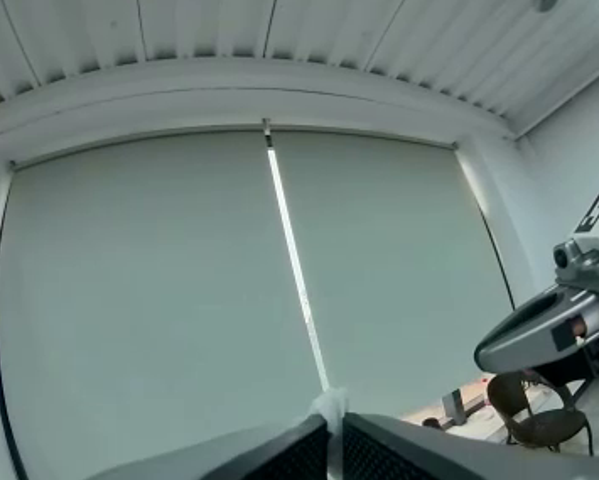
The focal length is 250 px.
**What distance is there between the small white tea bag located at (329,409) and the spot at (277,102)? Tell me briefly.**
Straight line: 1.85 m.

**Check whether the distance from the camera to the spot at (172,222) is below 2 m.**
yes

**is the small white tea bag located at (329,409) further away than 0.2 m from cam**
no

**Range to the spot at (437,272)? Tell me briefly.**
Estimated at 1.57 m.

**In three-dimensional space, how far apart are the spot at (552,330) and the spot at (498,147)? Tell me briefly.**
roughly 2.98 m

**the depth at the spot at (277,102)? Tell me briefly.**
I'd estimate 1.65 m.

